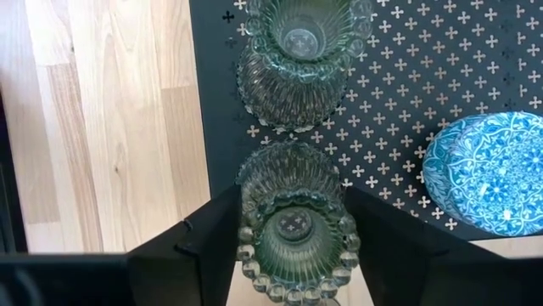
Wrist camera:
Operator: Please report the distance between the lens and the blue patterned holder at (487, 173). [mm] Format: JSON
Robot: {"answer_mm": 133}
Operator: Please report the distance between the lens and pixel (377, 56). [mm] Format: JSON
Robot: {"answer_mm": 169}
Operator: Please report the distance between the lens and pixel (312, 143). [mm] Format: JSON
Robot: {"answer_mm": 172}
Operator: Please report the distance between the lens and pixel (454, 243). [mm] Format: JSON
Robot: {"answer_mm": 64}
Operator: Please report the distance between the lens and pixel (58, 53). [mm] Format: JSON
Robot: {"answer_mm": 310}
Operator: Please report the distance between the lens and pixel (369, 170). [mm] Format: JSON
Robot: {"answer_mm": 174}
